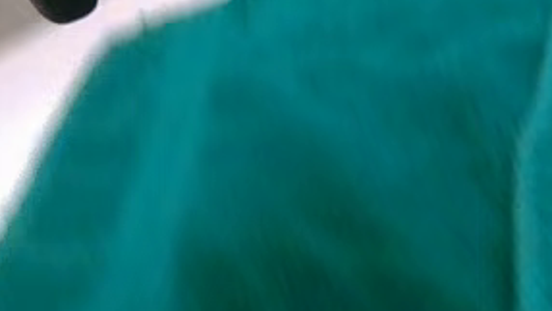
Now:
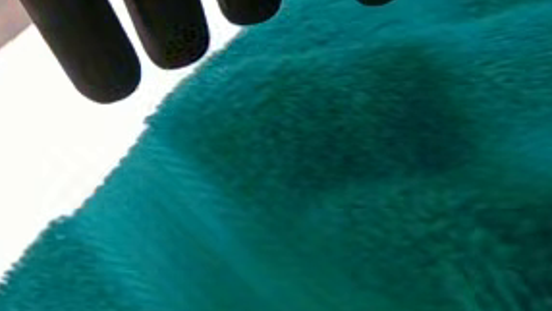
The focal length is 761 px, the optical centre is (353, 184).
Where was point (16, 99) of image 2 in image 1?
[15, 103]
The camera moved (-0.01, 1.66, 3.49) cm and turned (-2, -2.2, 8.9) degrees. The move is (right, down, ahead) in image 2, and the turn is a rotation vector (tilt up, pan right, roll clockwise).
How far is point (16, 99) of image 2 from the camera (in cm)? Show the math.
Match in image 1: (15, 103)
Lens distortion: small
With the camera's turn undone = (15, 103) rotated by (2, 2.2, -8.9) degrees = (38, 128)
Shift in y = 128 − 99 = 29 px
Pixels from centre = 128 − 184 = -56 px
Depth = (focal length × move down − pixels from centre × move ahead) / shift = (761 × 1.66 − (-56) × 3.49) / 29 = (1263.26 − (-195.44)) / 29 = 1458.7 / 29 = 50.3 cm
